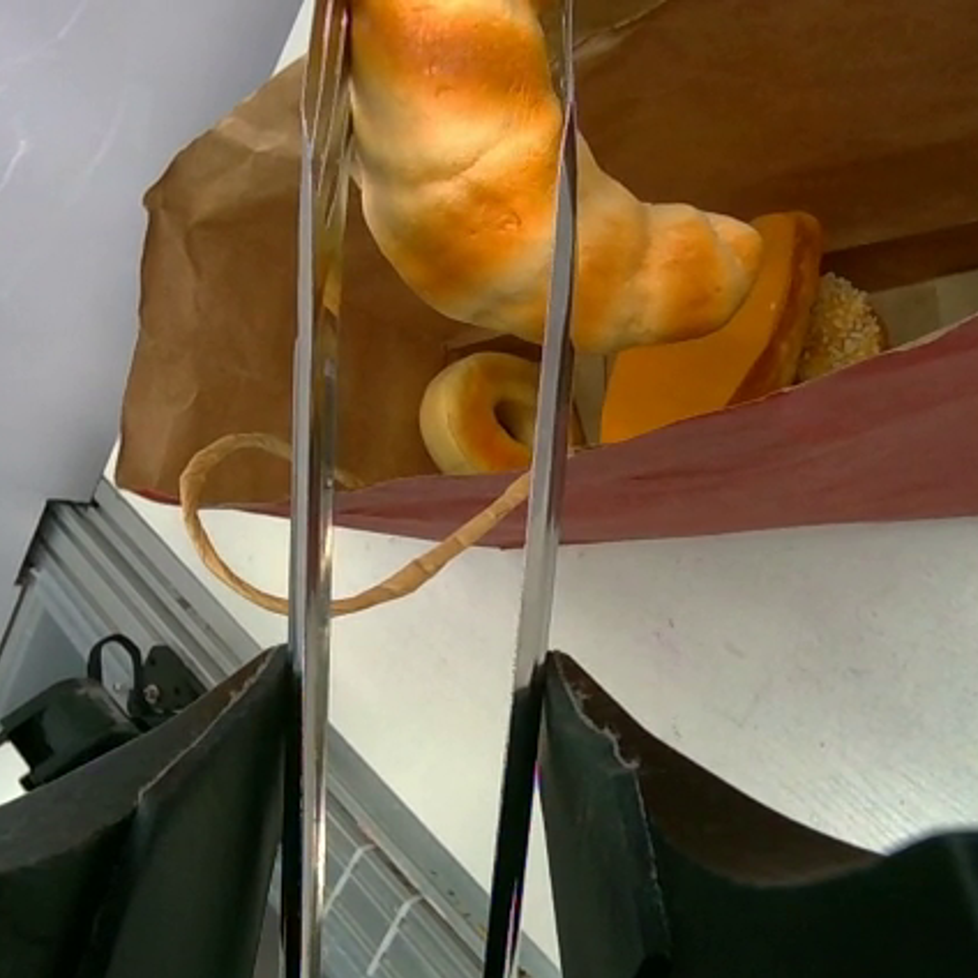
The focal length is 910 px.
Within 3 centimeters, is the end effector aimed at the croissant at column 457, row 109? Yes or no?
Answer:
No
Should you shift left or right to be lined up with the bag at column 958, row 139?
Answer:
For the bag at column 958, row 139, it's right.
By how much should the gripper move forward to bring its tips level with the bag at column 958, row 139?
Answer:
23.1 centimeters from the fingertips.
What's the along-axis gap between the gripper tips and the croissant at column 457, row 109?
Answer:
Approximately 5.9 centimeters.
